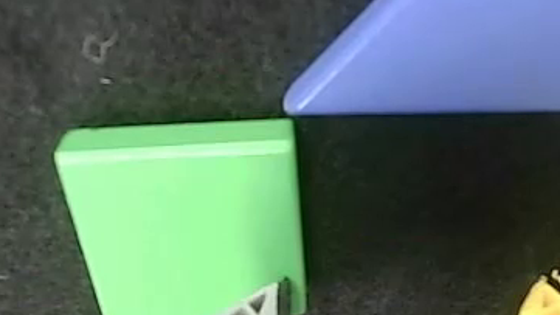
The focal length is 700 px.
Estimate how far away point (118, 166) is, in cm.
10.5
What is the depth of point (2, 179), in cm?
11.7
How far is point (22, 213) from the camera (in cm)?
12.1
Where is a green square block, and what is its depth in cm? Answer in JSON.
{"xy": [186, 216], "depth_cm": 11.0}
